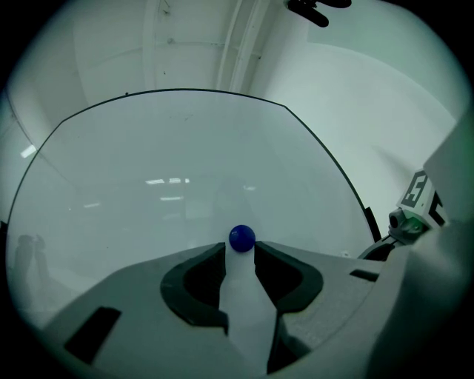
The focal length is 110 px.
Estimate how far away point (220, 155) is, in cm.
17.9
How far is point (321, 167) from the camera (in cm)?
24.9
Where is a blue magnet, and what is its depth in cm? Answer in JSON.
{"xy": [242, 239], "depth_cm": 11.2}
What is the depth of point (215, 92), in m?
0.360
